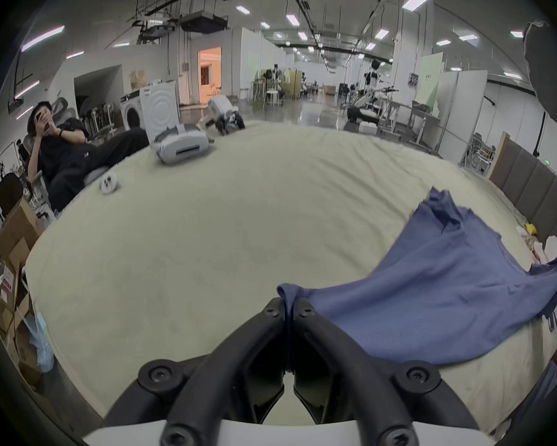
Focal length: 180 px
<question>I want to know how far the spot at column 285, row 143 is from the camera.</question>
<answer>24.2 inches.</answer>
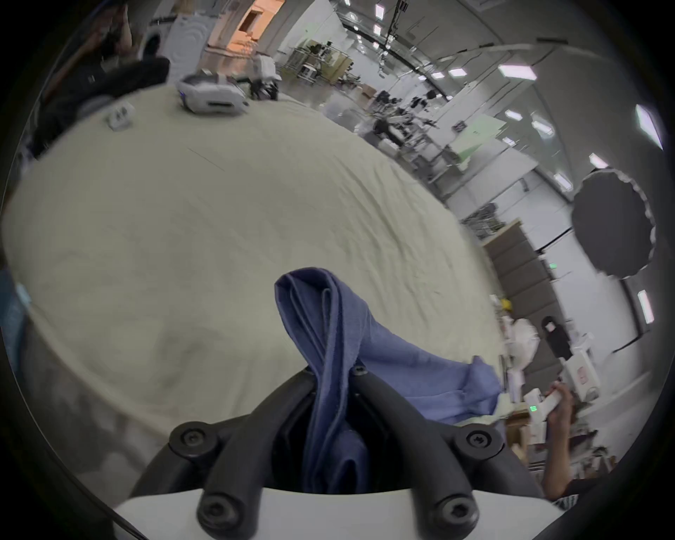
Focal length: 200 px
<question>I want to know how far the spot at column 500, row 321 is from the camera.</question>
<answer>30.2 inches.</answer>
